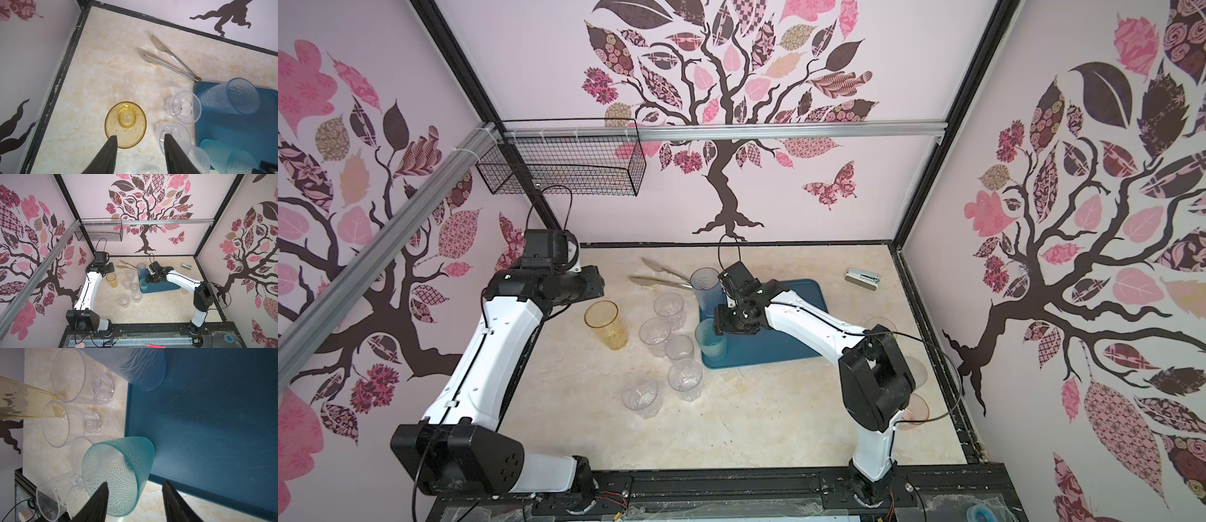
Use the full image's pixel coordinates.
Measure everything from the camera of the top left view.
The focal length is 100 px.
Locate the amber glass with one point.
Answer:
(125, 124)

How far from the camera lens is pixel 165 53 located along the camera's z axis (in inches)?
15.40

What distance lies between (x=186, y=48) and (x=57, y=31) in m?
0.477

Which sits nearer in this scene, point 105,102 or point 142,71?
point 105,102

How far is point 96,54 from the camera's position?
0.362 m

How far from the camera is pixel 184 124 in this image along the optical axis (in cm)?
34.6

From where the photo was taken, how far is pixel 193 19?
1.359ft

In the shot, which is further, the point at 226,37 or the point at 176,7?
the point at 226,37

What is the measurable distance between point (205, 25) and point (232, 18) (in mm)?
90

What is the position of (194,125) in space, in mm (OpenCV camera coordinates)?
(191, 123, 349)

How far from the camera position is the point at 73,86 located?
1.089 feet

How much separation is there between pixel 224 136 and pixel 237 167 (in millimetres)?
144

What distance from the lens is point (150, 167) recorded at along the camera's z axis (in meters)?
0.311

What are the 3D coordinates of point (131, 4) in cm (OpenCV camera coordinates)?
(-2.8, -31.8, 40.4)

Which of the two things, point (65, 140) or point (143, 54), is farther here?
point (143, 54)

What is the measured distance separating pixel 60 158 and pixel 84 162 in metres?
0.066

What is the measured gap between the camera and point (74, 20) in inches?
15.91

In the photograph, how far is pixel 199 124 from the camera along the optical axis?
1.142 feet
